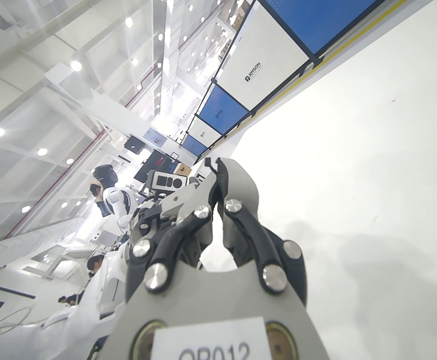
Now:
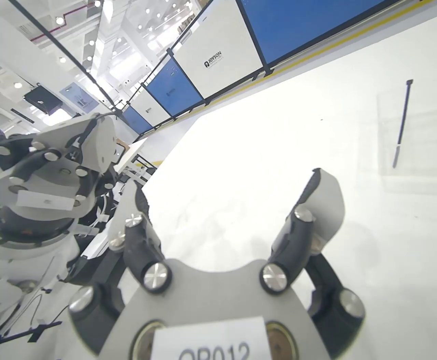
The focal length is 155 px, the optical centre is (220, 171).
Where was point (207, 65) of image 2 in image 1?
[248, 79]
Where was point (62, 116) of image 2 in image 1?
[145, 154]
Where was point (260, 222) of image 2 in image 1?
[322, 231]
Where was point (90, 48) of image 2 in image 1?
[158, 99]
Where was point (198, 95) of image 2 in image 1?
[244, 109]
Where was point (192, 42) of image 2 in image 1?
[232, 63]
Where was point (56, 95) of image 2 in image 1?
[141, 139]
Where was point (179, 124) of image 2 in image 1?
[230, 140]
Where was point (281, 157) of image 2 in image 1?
[339, 154]
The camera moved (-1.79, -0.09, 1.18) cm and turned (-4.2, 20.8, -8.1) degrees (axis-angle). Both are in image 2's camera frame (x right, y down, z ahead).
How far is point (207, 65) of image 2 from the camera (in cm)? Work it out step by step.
In image 1: (248, 79)
Lens distortion: small
Without the rotation = (248, 79) rotated by (4.2, -20.8, 8.1) degrees = (205, 65)
Disparity in x = 205 − 207 = -2 px, too small to triangulate
Depth ≈ 252.4 cm
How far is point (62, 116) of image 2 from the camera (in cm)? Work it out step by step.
In image 1: (145, 154)
Lens distortion: too large to triangulate
Depth ≈ 375.8 cm
